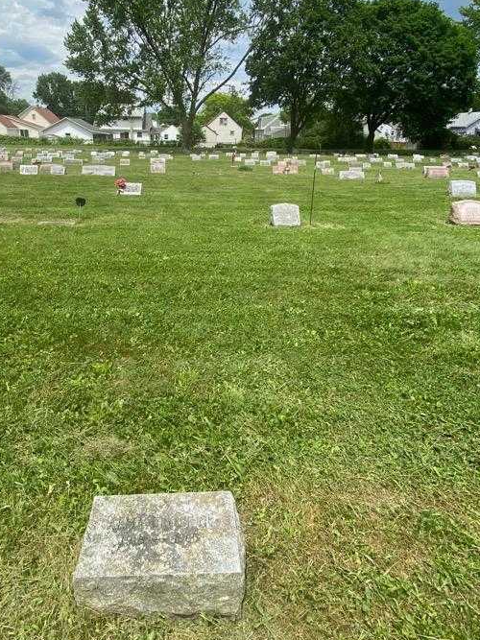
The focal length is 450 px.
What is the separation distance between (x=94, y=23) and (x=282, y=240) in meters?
41.5

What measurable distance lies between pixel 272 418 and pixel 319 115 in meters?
54.4

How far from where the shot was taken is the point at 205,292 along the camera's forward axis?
620 centimetres

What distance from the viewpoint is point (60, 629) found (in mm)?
2192

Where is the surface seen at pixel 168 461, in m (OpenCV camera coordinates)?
(-0.52, 0.97, 3.23)

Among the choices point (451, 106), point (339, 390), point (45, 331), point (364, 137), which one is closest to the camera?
point (339, 390)

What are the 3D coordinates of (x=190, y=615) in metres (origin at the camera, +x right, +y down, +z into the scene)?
(-0.26, 1.43, 2.37)

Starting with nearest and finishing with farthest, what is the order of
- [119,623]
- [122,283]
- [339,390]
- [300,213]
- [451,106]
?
[119,623], [339,390], [122,283], [300,213], [451,106]

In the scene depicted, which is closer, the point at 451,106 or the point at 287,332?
the point at 287,332

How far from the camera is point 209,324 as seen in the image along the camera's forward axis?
17.2 ft

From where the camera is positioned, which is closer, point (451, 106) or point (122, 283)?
point (122, 283)

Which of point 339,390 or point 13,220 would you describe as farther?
point 13,220

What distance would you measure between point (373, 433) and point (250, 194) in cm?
1341

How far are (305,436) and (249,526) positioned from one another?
36.6 inches

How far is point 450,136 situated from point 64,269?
56.5 metres

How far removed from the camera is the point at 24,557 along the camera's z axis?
8.14ft

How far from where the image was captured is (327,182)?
1978 cm

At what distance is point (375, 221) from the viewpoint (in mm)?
11346

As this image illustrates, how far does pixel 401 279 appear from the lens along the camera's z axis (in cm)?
698

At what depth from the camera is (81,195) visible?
13.9m

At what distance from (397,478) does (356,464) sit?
259mm

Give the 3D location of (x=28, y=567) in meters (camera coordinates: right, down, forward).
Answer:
(-1.13, 1.30, 2.43)

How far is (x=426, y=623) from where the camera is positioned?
7.86 ft
